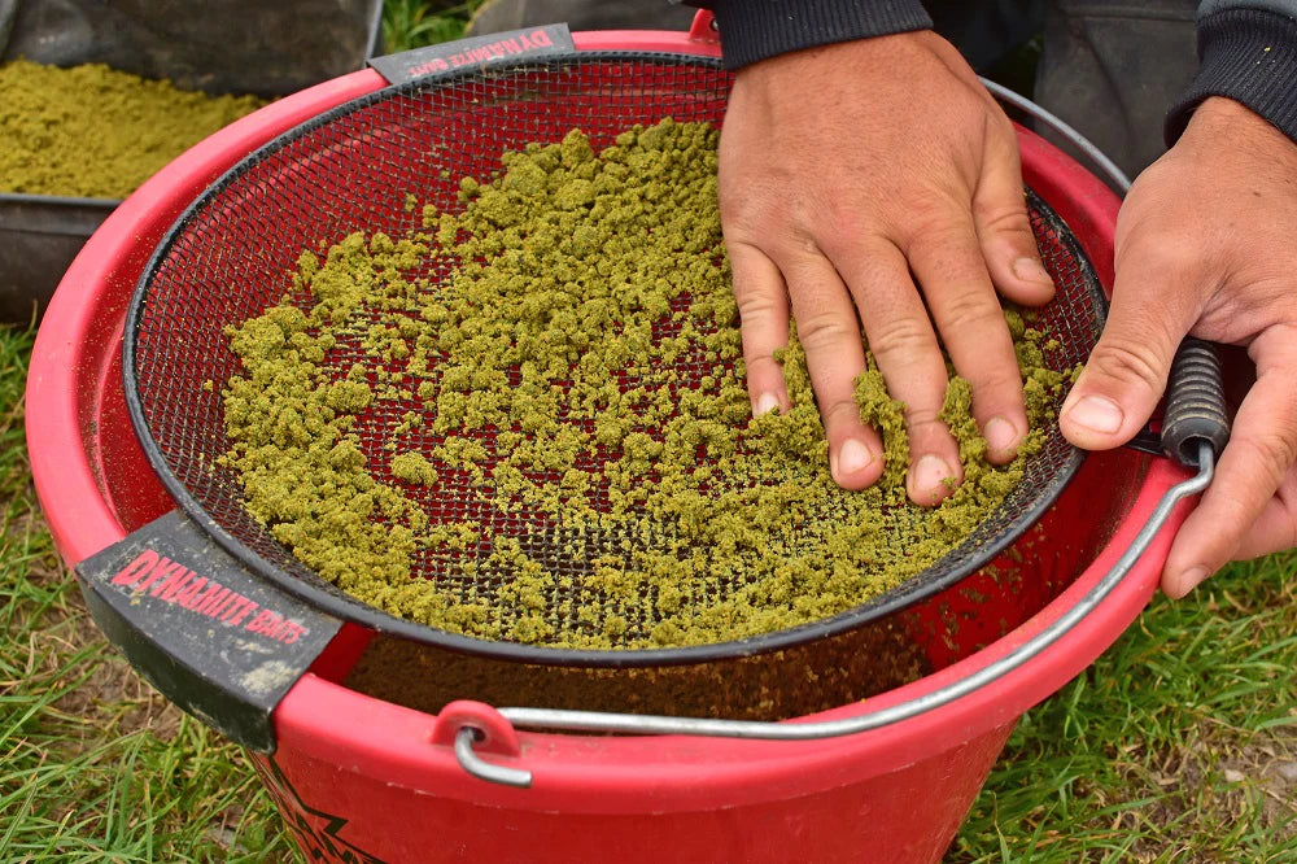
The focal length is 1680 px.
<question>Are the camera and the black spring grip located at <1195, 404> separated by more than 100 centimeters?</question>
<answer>No</answer>
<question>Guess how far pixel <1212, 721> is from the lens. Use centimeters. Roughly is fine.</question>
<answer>Somewhere near 66 centimeters.</answer>
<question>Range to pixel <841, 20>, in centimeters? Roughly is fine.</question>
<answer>Close to 62 centimeters.</answer>
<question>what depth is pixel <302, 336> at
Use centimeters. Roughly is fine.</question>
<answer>About 60 centimeters from the camera.</answer>
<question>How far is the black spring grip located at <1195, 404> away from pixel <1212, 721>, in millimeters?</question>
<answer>Just about 205 millimeters.</answer>
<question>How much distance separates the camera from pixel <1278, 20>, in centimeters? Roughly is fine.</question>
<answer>It's about 56 centimeters away.</answer>
